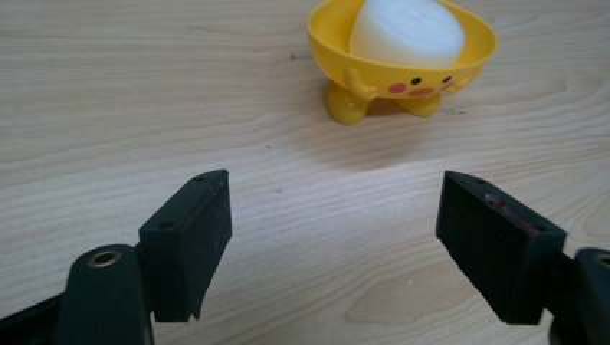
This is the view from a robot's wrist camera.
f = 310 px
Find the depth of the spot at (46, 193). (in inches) The camera is 6.1 inches from the spot at (46, 193).
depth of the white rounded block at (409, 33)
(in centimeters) 17.2 centimeters.
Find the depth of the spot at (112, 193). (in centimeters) The camera is 16.0 centimeters from the spot at (112, 193).
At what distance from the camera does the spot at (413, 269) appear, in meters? Close to 0.168 meters.
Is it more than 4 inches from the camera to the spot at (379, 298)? yes
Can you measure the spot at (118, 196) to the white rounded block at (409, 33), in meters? Just about 0.178 meters.
